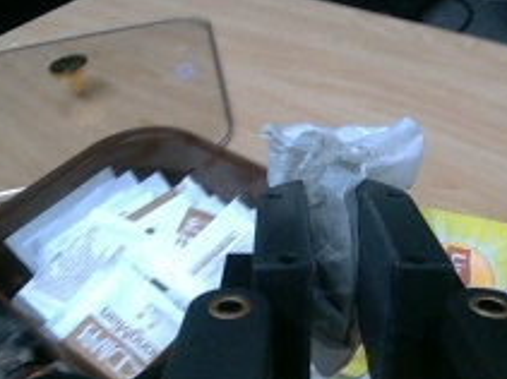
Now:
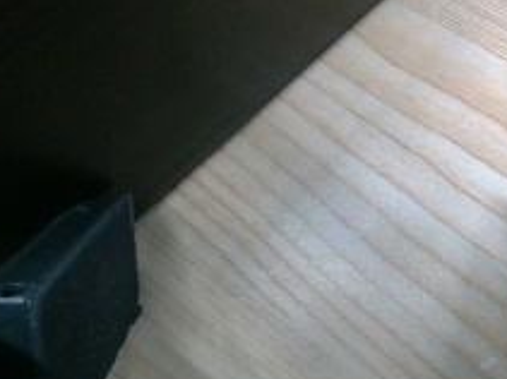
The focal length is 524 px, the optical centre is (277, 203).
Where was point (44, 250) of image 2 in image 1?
on the gripper
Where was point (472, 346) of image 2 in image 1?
out of view
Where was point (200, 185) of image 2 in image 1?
out of view
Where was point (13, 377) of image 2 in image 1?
on the gripper
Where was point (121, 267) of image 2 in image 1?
on the gripper
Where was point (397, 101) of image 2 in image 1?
out of view
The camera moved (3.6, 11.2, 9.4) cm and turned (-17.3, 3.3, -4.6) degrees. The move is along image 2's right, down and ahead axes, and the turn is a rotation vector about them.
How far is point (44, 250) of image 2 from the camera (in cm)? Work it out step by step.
In image 1: it moves with the camera, so can't triangulate
Estimated depth ≈ 6.7 cm
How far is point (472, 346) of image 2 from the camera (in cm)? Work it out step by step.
In image 1: out of view, so can't triangulate
Estimated depth ≈ 9.8 cm
